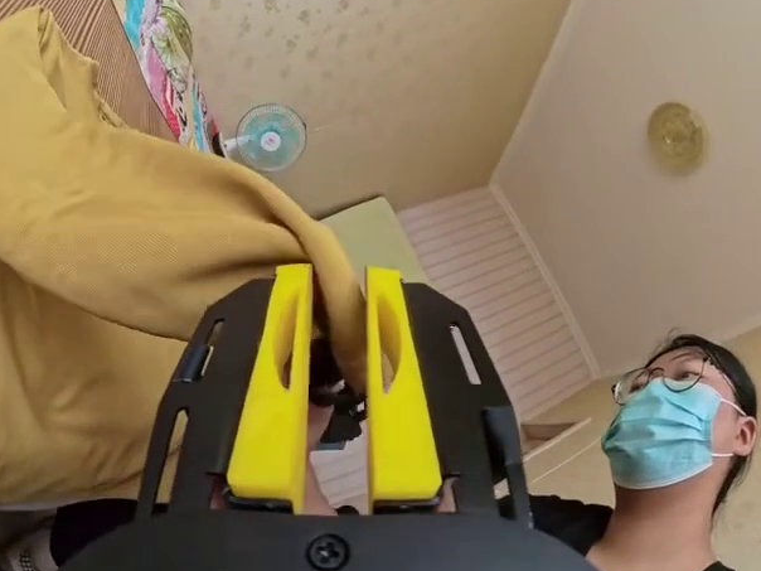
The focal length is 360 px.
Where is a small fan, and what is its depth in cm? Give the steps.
Pixel: (270, 135)
Edge pixels: (241, 118), (294, 162)
Span in the image = sqrt((294 - 241)**2 + (162 - 118)**2) = 69 px
Actual span ~ 37.9 cm
Distance = focal length * actual span / span in the image = 360 * 37.9 / 69 = 197.7 cm
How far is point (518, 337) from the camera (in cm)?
314.5
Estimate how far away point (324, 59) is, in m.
1.827
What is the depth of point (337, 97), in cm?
211.2
